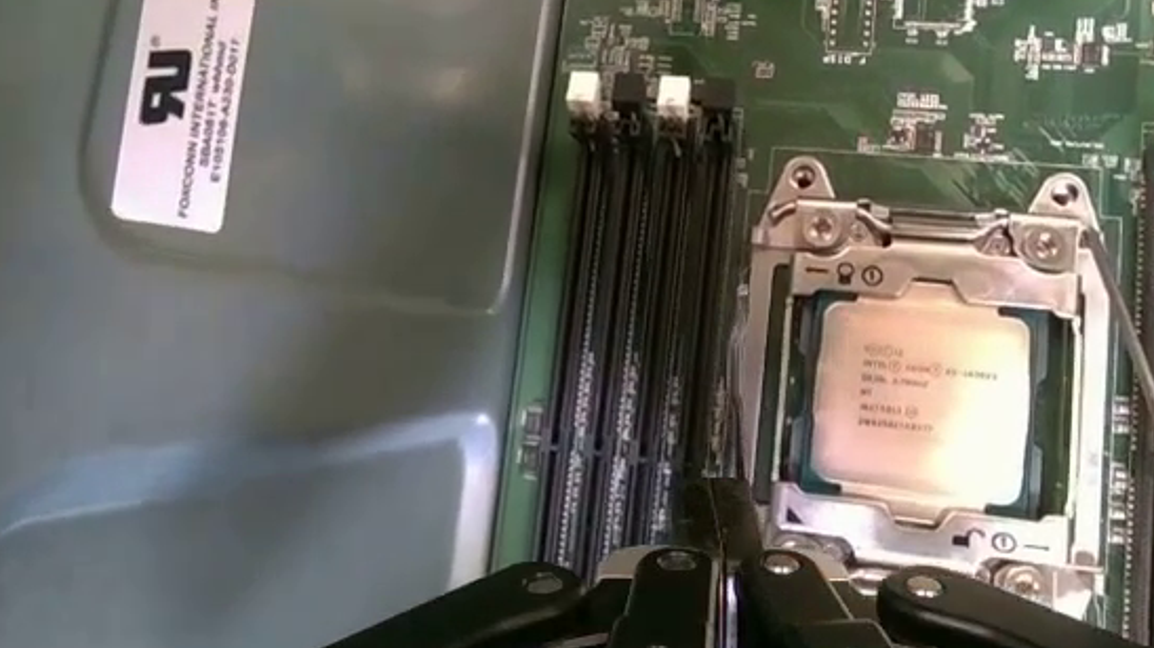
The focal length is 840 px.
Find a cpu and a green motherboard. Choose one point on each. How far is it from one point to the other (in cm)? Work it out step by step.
Cpu: pixel (921, 400), depth ≈ 17.1 cm
Green motherboard: pixel (921, 11), depth ≈ 19.0 cm
Difference across the image ≈ 8.6 cm
Depth difference = 19.0 − 17.1 = 1.9 cm
Distance = √(difference across the image² + depth difference²) = √(8.6² + 1.9²) = 8.8 cm
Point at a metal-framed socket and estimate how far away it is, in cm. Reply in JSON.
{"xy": [807, 369], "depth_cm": 17.7}
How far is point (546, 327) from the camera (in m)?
0.194
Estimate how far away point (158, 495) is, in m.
0.097
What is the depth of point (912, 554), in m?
0.168
